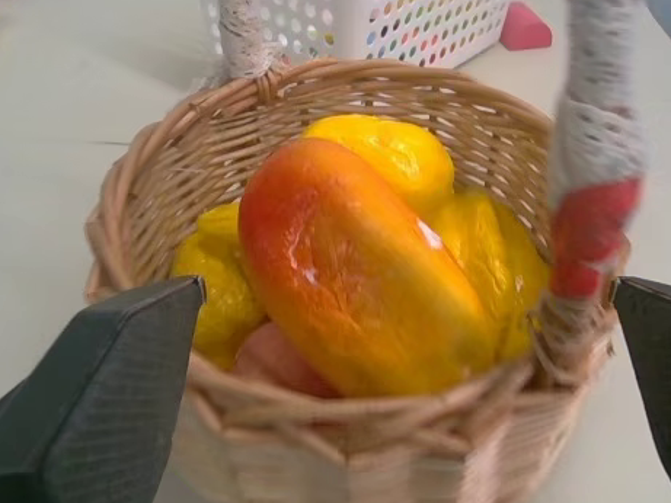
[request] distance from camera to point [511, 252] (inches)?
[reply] It's roughly 9.1 inches from the lens.
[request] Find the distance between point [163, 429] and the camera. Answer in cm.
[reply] The depth is 8.4 centimetres.
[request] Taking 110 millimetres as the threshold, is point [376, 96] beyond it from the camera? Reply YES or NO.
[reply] YES
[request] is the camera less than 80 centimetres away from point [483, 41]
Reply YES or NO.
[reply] YES
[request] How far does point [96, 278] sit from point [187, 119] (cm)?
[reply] Looks like 8.5 centimetres.
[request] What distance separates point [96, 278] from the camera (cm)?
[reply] Depth: 18.0 centimetres.
